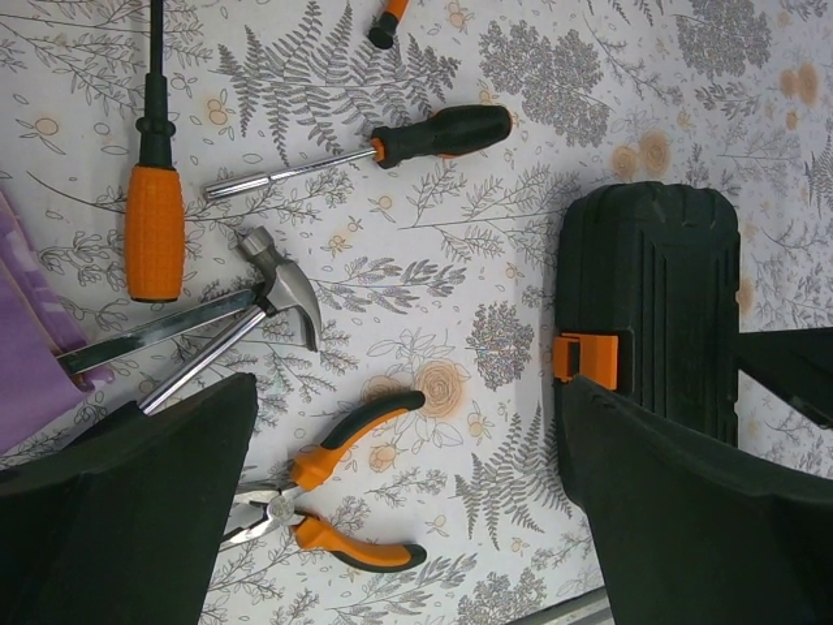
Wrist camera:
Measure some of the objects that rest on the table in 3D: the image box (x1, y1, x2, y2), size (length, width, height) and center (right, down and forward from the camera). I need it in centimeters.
orange and black screwdriver: [203, 105, 512, 201], [18.8, 2.8, 3.0], [-2.8, -9.3, 29.9] cm

